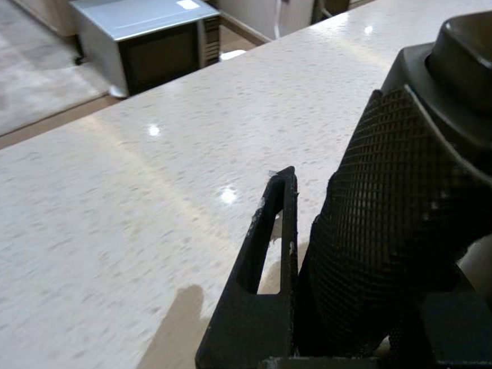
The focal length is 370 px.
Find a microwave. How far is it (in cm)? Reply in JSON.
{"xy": [149, 30], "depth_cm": 132.8}
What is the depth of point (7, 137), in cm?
125.1
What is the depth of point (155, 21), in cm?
137.2
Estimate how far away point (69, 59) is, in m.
1.551
